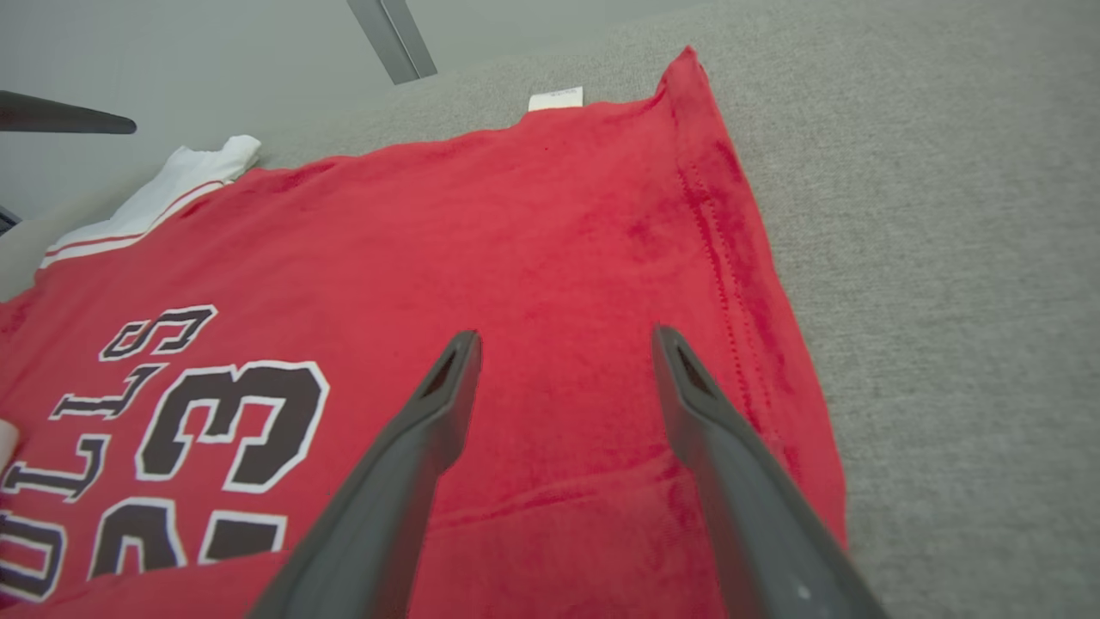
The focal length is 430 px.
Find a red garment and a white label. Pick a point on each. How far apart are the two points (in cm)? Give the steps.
Red garment: at (552, 233), depth ≈ 15.8 cm
White label: at (567, 97), depth ≈ 21.4 cm
Gap in the image plane ≈ 8.0 cm
Depth gap = 21.4 - 15.8 = 5.6 cm
Straight-line distance = √(gap in the image plane² + depth gap²) = √(8.0² + 5.6²) = 9.8 cm
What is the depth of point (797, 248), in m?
0.133
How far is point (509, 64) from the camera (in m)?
0.282
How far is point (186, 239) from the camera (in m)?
0.225
